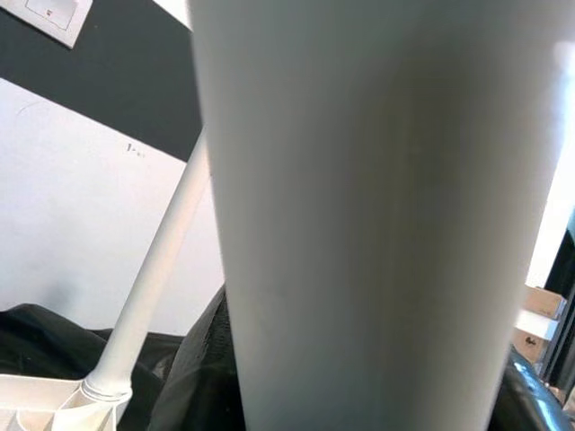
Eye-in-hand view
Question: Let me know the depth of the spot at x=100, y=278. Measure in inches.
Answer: 22 in

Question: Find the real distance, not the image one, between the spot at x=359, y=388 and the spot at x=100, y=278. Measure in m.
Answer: 0.60 m

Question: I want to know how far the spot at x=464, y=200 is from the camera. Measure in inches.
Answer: 2 in

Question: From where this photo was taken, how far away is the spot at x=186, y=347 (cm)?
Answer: 7 cm

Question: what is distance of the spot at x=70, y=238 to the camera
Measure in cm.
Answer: 52 cm

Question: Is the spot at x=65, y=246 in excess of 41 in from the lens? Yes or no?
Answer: No

